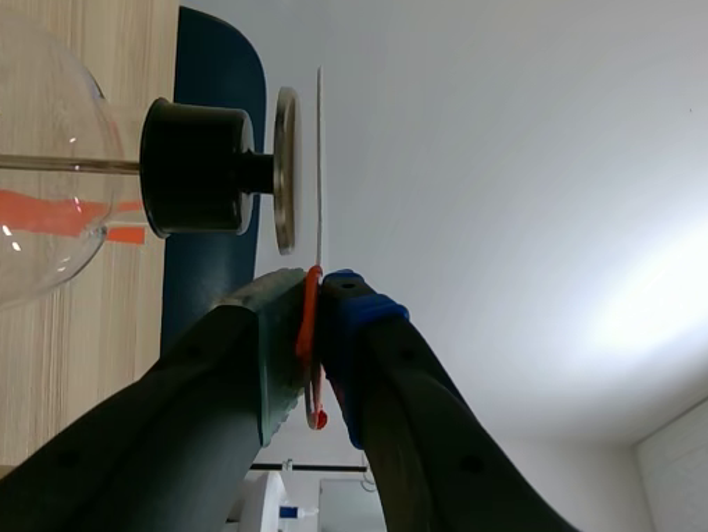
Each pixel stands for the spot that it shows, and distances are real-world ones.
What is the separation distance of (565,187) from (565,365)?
3.024 feet

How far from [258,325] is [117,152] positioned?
7.5 cm

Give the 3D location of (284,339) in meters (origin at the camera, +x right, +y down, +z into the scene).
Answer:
(-0.014, 0.015, 0.110)

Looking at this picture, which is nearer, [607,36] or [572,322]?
[607,36]

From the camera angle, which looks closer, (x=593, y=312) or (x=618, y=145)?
(x=618, y=145)

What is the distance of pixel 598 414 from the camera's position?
2310 millimetres

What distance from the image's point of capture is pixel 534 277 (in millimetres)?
1554

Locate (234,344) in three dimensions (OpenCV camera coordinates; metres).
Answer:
(-0.020, 0.013, 0.091)

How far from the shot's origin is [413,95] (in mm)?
1085

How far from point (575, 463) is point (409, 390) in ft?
9.305

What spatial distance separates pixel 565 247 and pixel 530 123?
0.443 m

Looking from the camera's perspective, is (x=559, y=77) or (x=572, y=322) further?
(x=572, y=322)

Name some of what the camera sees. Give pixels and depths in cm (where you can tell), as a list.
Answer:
- thin rod (24,160): 13.1 cm
- metal plate (287,171)
- black stopper (198,166): 13.7 cm

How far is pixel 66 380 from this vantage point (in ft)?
1.188

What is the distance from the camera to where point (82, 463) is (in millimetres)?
62

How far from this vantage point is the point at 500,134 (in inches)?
45.56

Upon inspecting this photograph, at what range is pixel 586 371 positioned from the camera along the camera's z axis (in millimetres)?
1995

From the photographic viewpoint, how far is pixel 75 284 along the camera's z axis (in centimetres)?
37.0
